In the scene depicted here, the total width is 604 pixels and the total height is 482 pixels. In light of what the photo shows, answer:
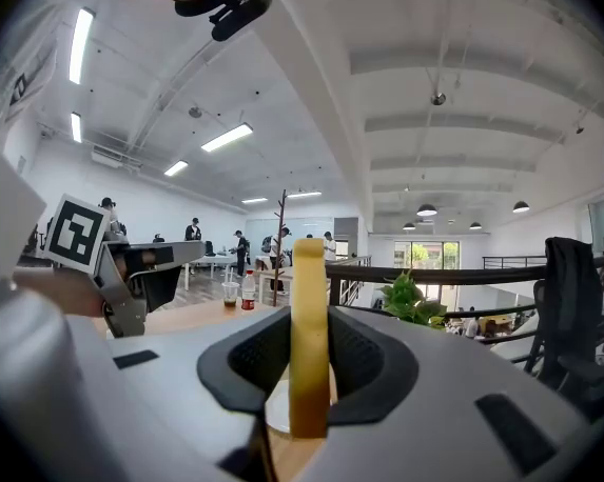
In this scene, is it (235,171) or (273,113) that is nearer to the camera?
(273,113)

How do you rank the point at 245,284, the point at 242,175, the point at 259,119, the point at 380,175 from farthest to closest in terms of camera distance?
the point at 242,175 > the point at 380,175 > the point at 259,119 > the point at 245,284

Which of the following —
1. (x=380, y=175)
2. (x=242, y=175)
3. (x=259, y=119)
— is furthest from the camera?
(x=242, y=175)

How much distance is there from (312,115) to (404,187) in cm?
532.5

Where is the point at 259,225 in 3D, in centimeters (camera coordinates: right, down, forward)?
(-177.1, -63.2, 655.6)

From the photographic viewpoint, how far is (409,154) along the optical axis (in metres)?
3.495

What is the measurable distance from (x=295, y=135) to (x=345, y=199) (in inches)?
124.63

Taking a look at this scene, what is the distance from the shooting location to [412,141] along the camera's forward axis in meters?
2.983

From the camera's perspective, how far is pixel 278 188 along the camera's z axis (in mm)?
6702

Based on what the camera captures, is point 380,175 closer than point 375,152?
No

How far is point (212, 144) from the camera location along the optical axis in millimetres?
2403

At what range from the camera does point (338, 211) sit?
19.290ft

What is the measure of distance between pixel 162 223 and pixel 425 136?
8.052 metres

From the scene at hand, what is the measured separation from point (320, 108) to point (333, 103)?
0.108 metres

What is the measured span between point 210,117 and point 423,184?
6636mm

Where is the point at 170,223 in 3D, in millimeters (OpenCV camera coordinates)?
(-4692, -553, 4760)

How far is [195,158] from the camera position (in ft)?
13.816

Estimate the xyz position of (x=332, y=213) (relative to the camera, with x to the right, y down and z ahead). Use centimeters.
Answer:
(117.5, -107.0, 598.0)

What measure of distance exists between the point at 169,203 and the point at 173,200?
0.673 ft

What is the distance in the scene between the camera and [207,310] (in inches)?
28.18

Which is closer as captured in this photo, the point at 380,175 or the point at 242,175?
the point at 380,175

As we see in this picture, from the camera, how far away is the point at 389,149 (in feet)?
11.443

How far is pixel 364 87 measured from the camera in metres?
1.921
